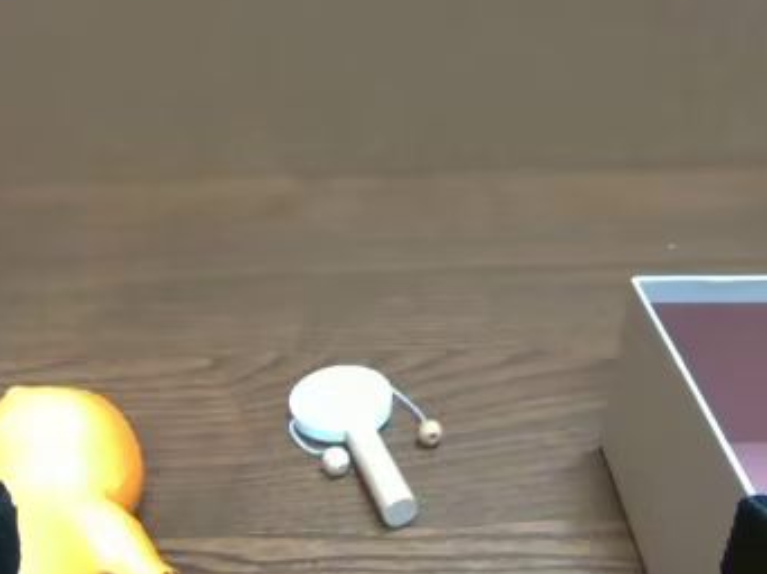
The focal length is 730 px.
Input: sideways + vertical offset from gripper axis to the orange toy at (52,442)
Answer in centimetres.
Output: Left by 11.9 centimetres / down by 10.2 centimetres.
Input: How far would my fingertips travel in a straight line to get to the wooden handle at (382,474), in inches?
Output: Approx. 8.5 inches.
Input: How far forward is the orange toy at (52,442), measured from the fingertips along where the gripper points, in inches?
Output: Approx. 5.4 inches.
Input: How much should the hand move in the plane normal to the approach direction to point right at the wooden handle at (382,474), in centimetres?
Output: Right by 0.1 centimetres / down by 14.1 centimetres.
